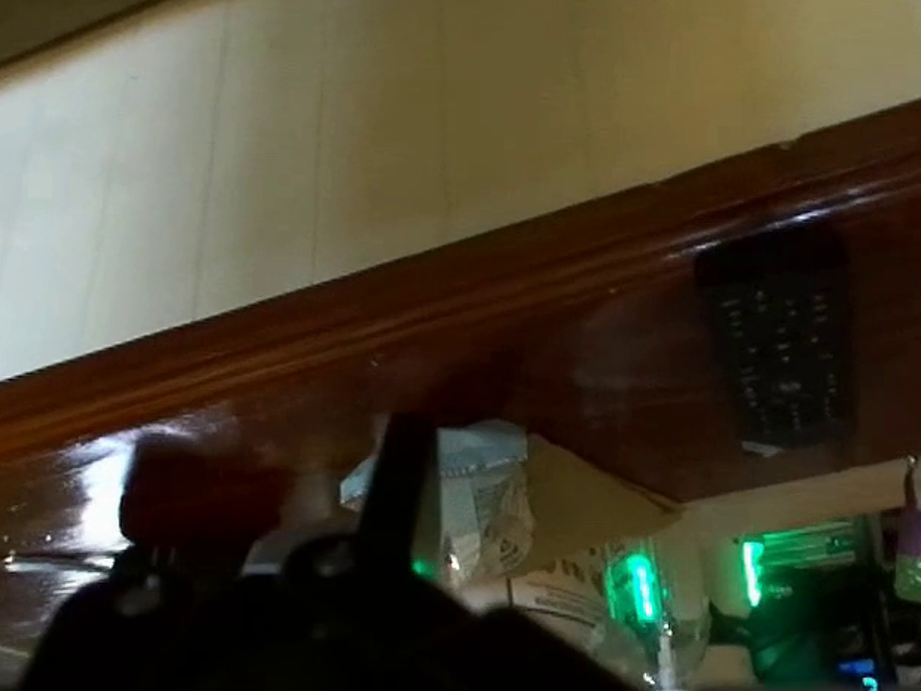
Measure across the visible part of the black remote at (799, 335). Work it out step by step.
Physical size ≈ 5.7 cm
Opposite edges: (711, 348), (852, 328)
Apparent size = √((852 − 711)² + (348 − 328)²) = 142 px
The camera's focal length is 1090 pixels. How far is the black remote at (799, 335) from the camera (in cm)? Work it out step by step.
Distance = focal length × physical size ÷ apparent size = 1090 × 5.7 ÷ 142 = 43.8 cm
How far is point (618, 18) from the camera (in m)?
0.59
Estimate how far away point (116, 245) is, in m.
0.68
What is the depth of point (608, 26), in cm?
59.3
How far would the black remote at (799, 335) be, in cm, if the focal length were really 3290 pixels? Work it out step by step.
Distance = focal length × physical size ÷ apparent size = 3290 × 5.7 ÷ 142 = 132.1 cm
